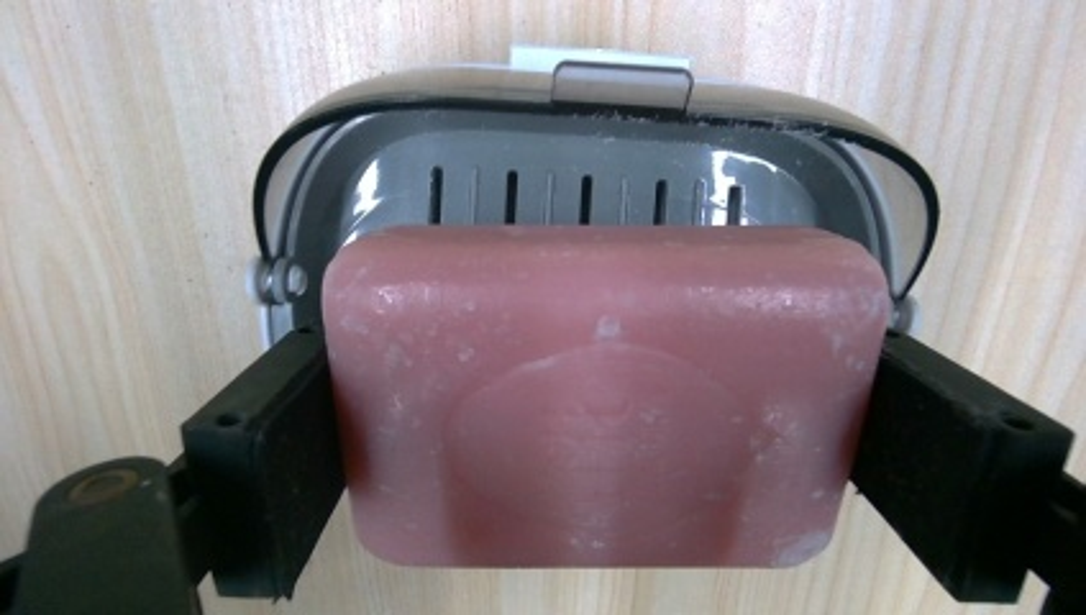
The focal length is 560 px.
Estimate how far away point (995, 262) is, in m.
0.156
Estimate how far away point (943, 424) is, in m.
0.067
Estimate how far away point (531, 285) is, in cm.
6.8
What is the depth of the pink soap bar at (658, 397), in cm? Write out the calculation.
Real span ~ 7.2 cm
Edges: (336, 397), (867, 397)
Span in the image = 867 - 336 = 531 px
Distance = focal length * real span / span in the image = 560 * 7.2 / 531 = 7.6 cm
